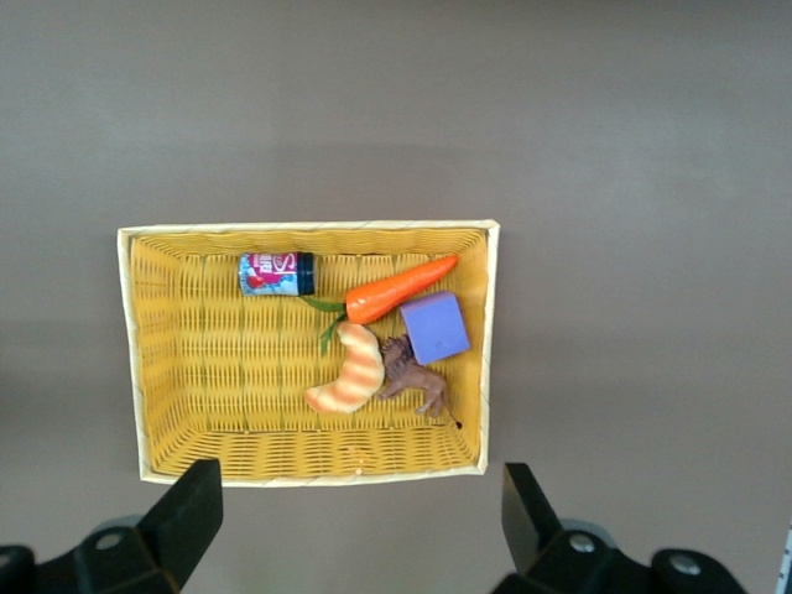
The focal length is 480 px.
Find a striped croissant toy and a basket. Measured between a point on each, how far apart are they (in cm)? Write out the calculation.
Striped croissant toy: at (361, 378), depth ≈ 54.6 cm
Basket: at (224, 361), depth ≈ 56.7 cm
Offset across the image ≈ 16.5 cm
Depth offset = 56.7 - 54.6 = 2.1 cm
Straight-line distance = √(offset across the image² + depth offset²) = √(16.5² + 2.1²) = 16.6 cm
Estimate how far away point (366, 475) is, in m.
0.54
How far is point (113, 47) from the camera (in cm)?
50.6
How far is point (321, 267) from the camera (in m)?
0.56
